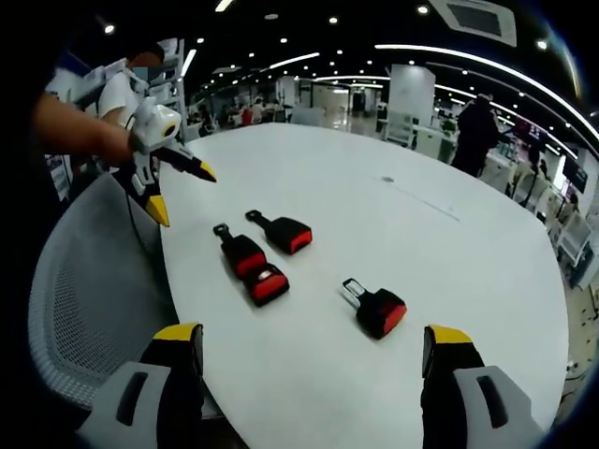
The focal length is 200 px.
depth of the spot at pixel column 451, row 294 - 23.6 centimetres
depth of the spot at pixel column 441, row 110 - 381.2 centimetres
depth of the spot at pixel column 194, row 250 - 31.9 centimetres
depth of the spot at pixel column 435, row 193 - 50.9 centimetres
depth of the spot at pixel column 307, row 221 - 38.5 centimetres
depth of the spot at pixel column 336, row 121 - 495.8 centimetres
the spot at pixel column 433, row 92 distance to camera - 341.8 centimetres
